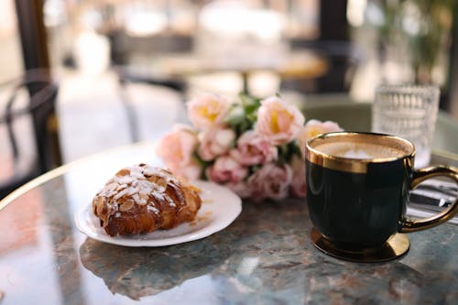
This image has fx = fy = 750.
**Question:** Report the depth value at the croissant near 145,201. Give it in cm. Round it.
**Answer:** Roughly 68cm.

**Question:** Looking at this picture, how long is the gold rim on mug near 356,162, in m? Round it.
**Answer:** Roughly 0.09m.

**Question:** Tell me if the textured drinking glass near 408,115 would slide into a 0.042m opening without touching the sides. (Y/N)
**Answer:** N.

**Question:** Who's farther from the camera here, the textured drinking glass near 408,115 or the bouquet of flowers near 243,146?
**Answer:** The textured drinking glass.

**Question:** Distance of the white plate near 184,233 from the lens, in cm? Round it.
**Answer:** Roughly 70cm.

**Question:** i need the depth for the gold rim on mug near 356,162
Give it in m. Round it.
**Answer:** Roughly 0.62m.

